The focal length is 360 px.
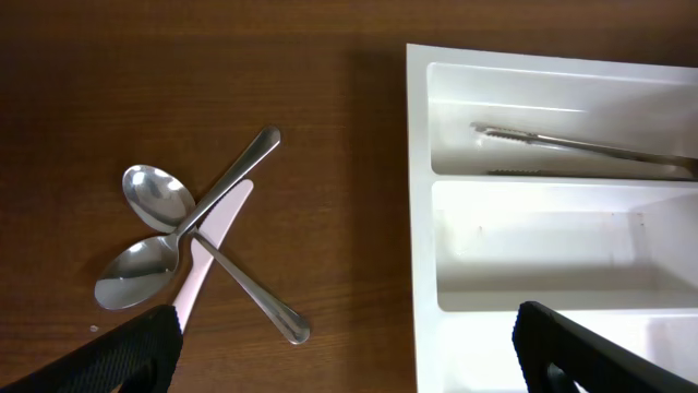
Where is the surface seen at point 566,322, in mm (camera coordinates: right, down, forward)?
(48, 28, 78)

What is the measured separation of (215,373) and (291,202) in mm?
146

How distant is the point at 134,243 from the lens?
0.932 ft

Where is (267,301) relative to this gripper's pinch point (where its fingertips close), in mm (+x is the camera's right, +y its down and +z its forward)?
(-66, 50, 190)

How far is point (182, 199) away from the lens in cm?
28.8

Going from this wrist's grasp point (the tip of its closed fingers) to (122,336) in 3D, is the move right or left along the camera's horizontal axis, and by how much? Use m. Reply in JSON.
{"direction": "left", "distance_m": 0.047}

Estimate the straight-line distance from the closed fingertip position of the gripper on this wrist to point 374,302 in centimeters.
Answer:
20.8

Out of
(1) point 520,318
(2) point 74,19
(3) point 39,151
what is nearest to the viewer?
(1) point 520,318

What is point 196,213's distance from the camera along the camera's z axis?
288 mm

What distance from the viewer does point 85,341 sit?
0.265 meters

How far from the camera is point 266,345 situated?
279 millimetres

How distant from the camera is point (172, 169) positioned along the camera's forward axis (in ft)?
0.987

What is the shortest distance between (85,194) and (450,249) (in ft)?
1.020

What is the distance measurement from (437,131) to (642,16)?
0.291 meters

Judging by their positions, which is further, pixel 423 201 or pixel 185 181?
pixel 185 181

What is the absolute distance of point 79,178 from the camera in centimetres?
29.1

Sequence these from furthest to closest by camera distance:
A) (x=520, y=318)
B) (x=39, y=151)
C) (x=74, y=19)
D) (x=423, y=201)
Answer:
(x=74, y=19), (x=39, y=151), (x=423, y=201), (x=520, y=318)

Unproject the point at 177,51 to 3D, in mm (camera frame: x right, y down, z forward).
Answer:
(-160, -135, 326)

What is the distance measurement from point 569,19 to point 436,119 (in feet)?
0.670

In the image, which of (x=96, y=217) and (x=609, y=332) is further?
(x=609, y=332)

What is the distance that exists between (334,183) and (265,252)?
8.3 cm

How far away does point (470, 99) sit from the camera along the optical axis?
33.8 cm

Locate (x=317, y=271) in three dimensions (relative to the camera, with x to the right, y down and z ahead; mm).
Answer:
(-27, 61, 296)

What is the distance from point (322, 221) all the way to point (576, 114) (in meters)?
0.278

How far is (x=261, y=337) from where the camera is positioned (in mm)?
279

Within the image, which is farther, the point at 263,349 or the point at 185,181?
the point at 185,181

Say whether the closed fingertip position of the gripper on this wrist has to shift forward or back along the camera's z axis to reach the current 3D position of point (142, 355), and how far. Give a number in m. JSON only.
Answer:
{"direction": "back", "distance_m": 0.017}
